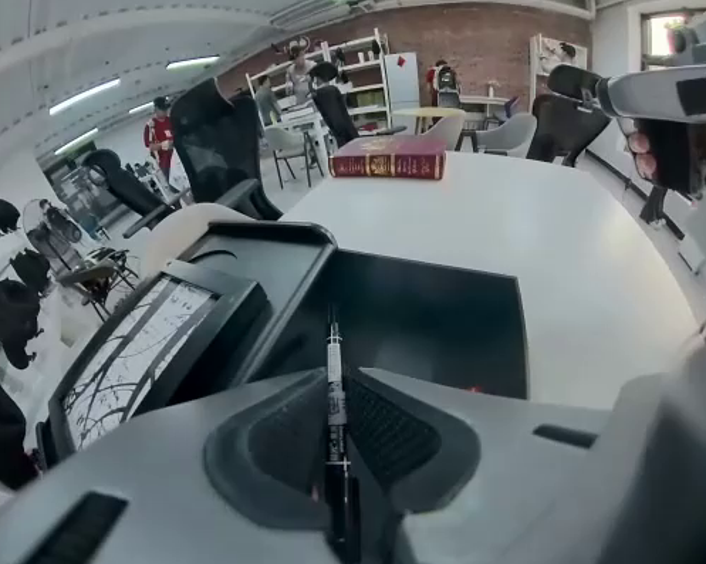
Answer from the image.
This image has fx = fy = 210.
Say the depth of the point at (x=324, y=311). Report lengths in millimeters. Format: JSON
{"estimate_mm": 149}

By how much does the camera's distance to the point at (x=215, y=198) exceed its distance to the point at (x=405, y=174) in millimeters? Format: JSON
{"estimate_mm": 496}

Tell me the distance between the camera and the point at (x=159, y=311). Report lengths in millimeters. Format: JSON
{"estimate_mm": 101}

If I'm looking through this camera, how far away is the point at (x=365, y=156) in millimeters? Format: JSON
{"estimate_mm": 356}

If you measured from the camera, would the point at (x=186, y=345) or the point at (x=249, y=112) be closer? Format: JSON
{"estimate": "point at (x=186, y=345)"}

